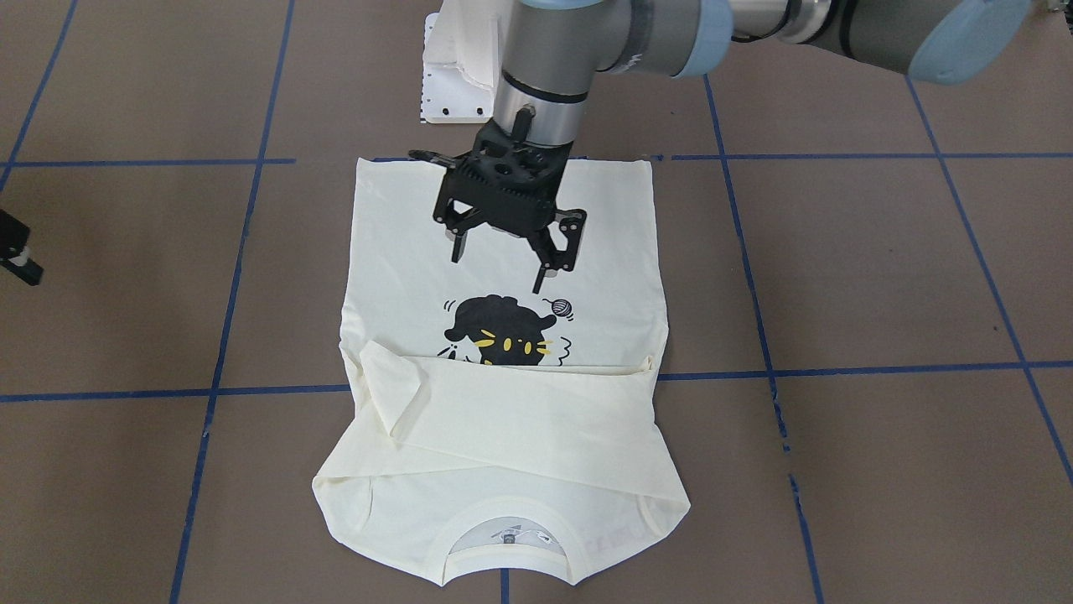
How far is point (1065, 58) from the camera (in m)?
1.167
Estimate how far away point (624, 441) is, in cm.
78.5
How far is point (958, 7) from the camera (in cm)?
59.4
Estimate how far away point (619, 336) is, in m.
0.871
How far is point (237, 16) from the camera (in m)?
1.118
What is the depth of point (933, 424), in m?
0.840
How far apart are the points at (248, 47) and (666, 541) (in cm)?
111.2
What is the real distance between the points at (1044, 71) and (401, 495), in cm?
143.9
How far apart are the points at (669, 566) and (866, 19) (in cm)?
70.4
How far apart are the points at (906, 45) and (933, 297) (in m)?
0.450
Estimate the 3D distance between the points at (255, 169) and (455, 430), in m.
0.564
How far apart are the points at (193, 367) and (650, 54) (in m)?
0.738
